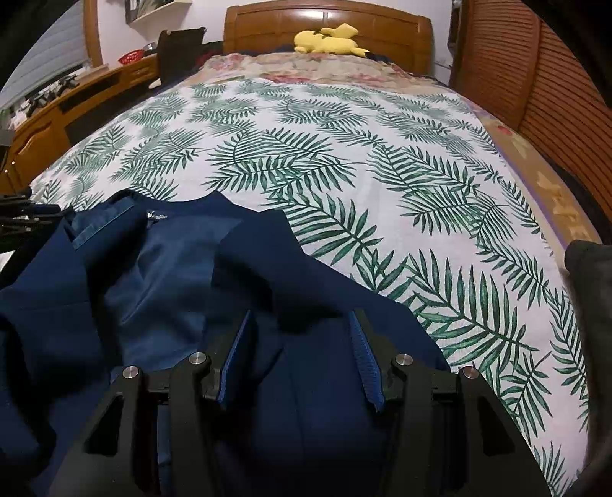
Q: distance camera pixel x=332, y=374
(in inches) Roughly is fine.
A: Approximately 4 inches.
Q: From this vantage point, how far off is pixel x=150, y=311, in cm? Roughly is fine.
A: Roughly 12 centimeters from the viewpoint.
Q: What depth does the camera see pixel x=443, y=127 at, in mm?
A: Approximately 360 millimeters.
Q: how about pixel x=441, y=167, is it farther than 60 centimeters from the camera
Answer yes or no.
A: No
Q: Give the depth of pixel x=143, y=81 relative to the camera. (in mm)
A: About 1024 millimeters from the camera.
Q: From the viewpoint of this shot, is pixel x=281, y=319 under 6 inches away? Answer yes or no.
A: Yes
